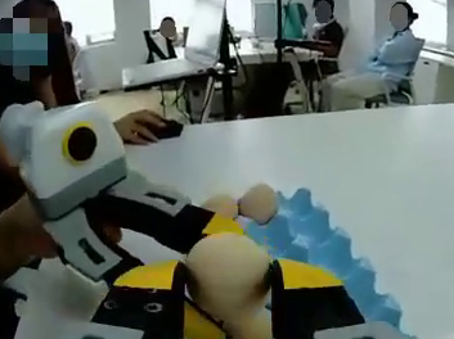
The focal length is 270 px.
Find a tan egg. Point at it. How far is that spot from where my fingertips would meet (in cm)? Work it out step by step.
Where the fingertips would meet: pixel (250, 244), depth ≈ 12.8 cm
Tan egg: pixel (257, 203), depth ≈ 29.0 cm
Ahead = object depth - fingertip depth = 29.0 - 12.8 = 16.2 cm
Right of the fingertips ≈ 2.2 cm
Down from the fingertips ≈ 2.0 cm
Straight-line distance = √(ahead² + right² + down²) = √(16.2² + 2.2² + 2.0²) = 16.5 cm
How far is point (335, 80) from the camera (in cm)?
191.0
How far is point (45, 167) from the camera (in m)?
0.141
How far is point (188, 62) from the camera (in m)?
0.876
